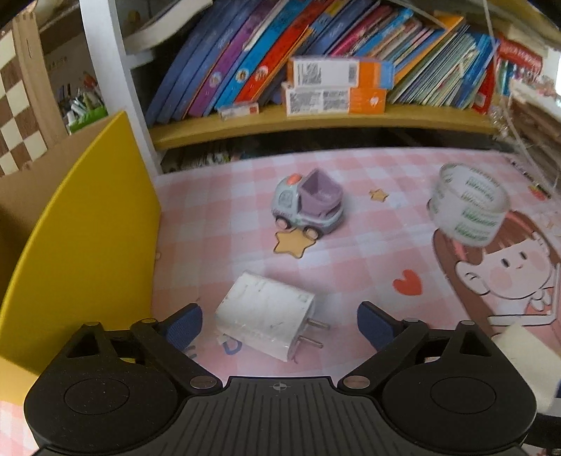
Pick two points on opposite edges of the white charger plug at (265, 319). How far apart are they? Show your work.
Actual size ≈ 4.5 cm
Opposite edges: (253, 348), (281, 282)
Size in the image = √((281 − 253)² + (348 − 282)²) = 72 px
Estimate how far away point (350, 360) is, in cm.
15.0
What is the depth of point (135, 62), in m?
0.24
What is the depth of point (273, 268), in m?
0.20
